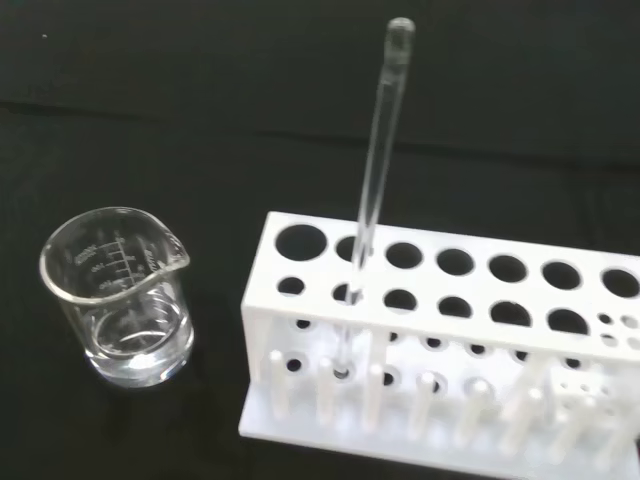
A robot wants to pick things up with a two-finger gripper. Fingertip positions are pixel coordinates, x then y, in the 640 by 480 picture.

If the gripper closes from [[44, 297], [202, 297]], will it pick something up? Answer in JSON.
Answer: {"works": true}

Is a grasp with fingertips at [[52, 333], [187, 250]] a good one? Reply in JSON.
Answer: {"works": true}

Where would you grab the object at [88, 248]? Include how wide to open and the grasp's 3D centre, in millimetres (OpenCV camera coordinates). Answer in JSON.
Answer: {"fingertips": [[40, 313], [198, 256]], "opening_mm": 90, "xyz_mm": [-114, 24, 351]}

